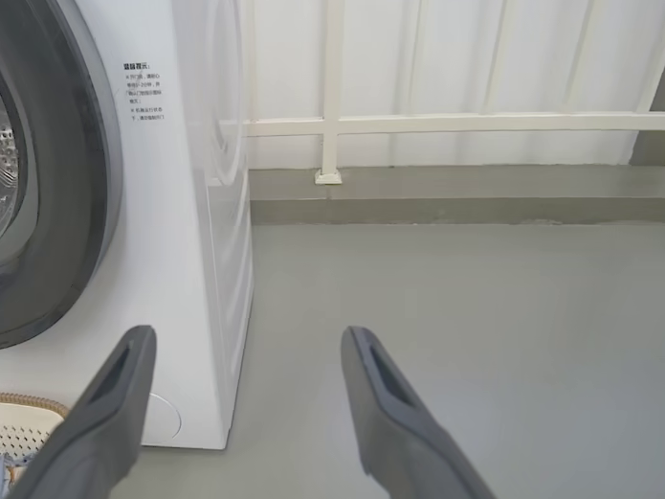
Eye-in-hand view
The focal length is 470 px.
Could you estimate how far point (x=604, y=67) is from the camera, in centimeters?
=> 118.9 centimeters
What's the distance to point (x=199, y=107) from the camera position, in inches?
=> 15.9 inches
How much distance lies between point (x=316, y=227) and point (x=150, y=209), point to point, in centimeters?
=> 80.4 centimeters
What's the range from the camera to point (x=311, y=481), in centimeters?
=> 56.6 centimeters
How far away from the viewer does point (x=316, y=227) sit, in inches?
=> 47.1 inches
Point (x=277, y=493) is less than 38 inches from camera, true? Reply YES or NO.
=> YES
